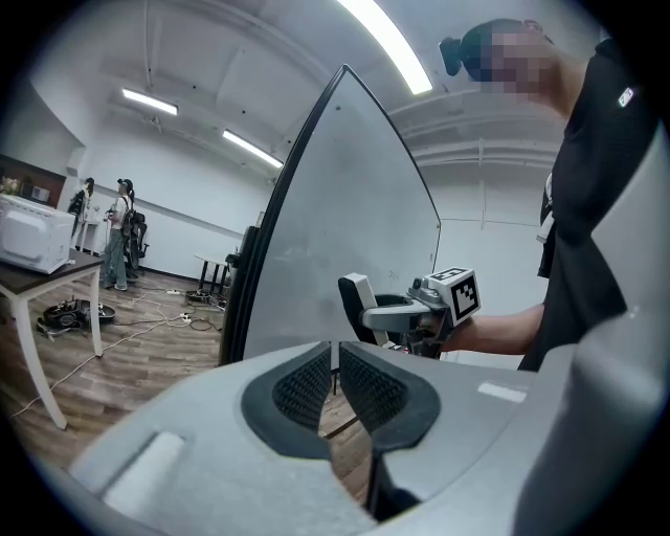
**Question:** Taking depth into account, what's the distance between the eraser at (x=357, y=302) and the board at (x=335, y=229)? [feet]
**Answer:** Somewhere around 0.7 ft.

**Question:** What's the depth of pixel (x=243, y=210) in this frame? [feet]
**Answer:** The camera is 12.3 ft from pixel (x=243, y=210).

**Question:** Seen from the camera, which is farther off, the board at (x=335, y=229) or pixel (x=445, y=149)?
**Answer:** It's pixel (x=445, y=149).

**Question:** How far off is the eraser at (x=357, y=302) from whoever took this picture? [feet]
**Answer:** I'd estimate 0.7 ft.

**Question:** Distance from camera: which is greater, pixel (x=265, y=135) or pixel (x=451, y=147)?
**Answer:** Pixel (x=265, y=135) is further away.

